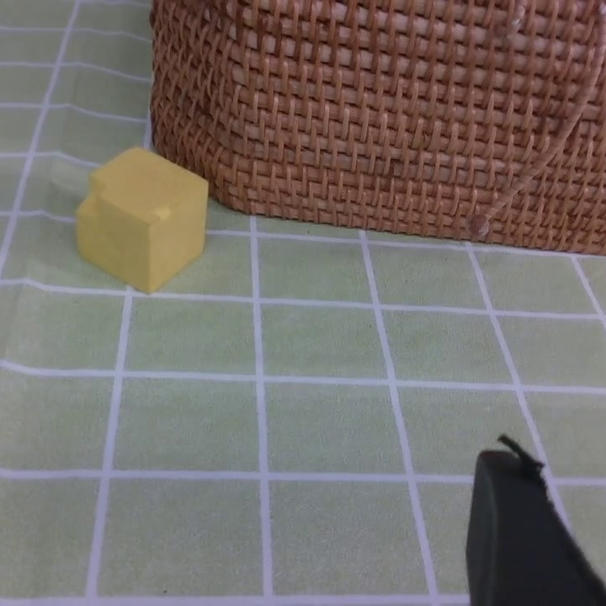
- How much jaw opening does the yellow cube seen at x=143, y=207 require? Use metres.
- 0.050 metres
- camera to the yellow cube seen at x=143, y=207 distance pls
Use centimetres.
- 26.7 centimetres
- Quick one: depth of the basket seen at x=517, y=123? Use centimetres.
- 29.4 centimetres
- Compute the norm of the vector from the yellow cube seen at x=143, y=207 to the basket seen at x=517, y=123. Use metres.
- 0.146 metres
